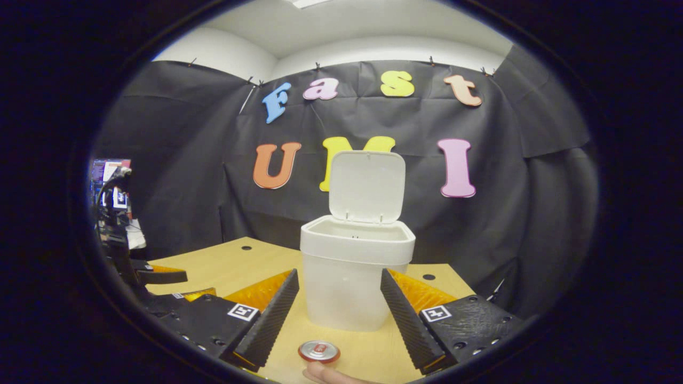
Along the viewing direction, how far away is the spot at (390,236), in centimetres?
41.0 cm
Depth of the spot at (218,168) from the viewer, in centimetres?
93.8 cm
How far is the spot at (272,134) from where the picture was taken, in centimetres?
94.0 cm
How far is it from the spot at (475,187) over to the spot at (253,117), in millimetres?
1457 mm
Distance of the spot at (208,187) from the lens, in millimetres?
883 mm
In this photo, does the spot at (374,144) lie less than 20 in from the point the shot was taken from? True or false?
false
